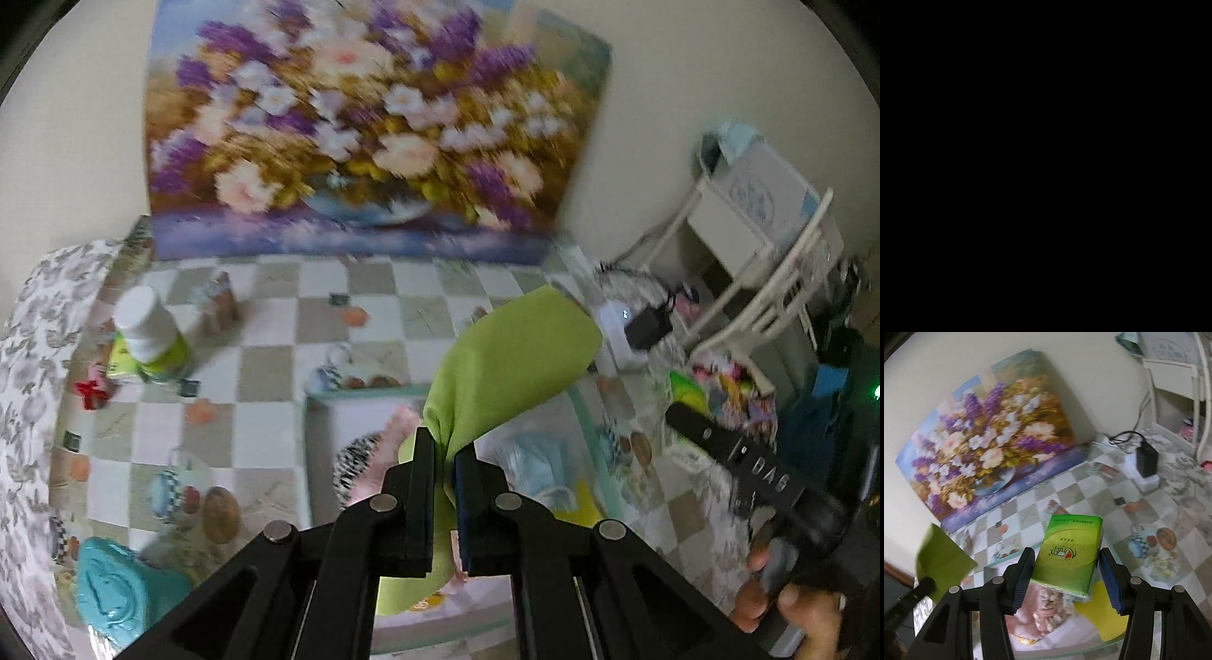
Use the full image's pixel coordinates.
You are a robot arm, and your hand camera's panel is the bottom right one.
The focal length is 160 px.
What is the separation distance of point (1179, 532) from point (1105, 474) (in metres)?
0.240

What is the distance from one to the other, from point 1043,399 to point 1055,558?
16.04 inches

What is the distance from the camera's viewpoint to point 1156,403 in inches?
16.59

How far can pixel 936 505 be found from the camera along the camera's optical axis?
1.581 ft

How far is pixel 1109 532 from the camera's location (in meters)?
0.291

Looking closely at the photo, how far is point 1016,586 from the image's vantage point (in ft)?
0.231

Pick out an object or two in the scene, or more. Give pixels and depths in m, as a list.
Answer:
- pink fluffy cloth (1047, 609): 0.214 m
- yellow cloth (1102, 607): 0.183 m
- green tissue pack (1069, 554): 0.097 m

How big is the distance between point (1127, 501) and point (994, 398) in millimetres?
434

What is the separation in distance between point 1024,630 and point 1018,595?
233 millimetres

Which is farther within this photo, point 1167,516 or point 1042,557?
point 1167,516

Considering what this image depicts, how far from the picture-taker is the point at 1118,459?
0.412m

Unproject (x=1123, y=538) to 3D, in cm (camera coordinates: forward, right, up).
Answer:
(27.1, 14.7, -8.2)

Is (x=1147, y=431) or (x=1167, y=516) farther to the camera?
(x=1147, y=431)

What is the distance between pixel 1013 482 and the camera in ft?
1.576

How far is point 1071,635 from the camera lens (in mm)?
189

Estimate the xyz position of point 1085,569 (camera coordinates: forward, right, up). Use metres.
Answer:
(0.090, 0.024, -0.048)

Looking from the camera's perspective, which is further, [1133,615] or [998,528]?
[998,528]

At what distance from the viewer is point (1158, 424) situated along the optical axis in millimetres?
470
